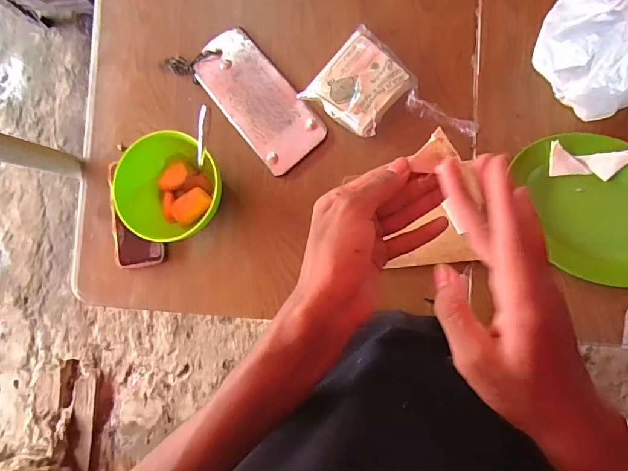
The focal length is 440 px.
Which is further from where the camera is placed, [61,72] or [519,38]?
[61,72]

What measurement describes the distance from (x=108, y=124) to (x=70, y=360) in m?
1.11

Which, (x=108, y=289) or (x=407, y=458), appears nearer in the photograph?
(x=407, y=458)

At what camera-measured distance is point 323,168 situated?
0.65m

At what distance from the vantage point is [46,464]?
1385 mm

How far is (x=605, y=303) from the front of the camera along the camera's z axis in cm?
57.5

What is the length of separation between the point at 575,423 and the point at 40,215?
5.592 ft

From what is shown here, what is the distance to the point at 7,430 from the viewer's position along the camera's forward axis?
59.40 inches

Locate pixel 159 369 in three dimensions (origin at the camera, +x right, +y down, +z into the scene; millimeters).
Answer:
(-514, 448, 1462)

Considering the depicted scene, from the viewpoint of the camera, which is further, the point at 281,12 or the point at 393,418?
the point at 281,12

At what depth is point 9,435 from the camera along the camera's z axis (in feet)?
4.94

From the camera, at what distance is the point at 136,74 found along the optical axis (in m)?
0.71

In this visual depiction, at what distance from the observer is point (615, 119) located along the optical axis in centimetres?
57.7

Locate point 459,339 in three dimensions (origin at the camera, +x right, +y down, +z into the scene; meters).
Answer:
(0.085, 0.061, 0.256)

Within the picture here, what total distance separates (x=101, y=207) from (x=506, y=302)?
64.8 centimetres

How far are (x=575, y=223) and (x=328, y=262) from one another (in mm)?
467

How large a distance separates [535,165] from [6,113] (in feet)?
5.81

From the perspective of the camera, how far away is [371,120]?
614mm

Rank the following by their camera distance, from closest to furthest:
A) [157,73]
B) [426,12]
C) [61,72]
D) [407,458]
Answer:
[407,458]
[426,12]
[157,73]
[61,72]

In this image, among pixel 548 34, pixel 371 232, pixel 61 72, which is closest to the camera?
pixel 371 232

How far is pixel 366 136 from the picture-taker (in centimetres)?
62.4

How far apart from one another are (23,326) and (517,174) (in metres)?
1.65

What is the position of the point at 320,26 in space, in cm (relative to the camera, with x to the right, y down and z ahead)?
(1.0, -31.7, 66.6)
